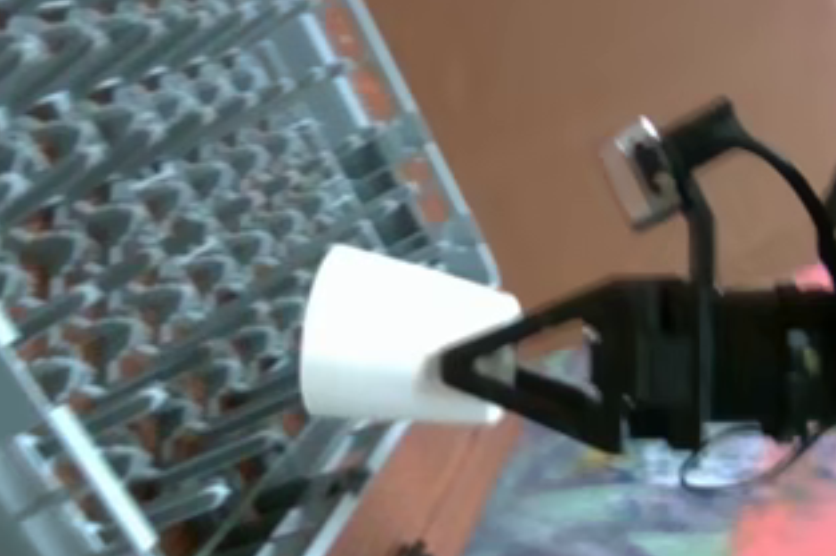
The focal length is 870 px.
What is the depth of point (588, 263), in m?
0.939
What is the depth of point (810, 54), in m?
0.784
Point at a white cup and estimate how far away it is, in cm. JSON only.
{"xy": [391, 311], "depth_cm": 35.5}
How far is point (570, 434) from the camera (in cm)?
33.5
